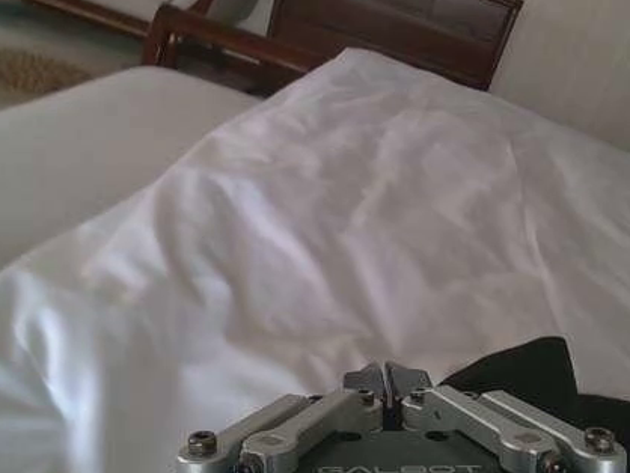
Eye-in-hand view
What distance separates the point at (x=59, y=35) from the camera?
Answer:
Depth: 309.5 cm.
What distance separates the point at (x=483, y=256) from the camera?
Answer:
Its depth is about 60.1 cm.
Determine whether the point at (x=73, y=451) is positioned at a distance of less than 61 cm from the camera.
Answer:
Yes
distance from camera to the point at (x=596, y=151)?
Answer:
Around 124.4 cm.
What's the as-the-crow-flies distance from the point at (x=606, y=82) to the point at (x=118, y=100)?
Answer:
Close to 286.2 cm.
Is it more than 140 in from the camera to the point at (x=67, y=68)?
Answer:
No
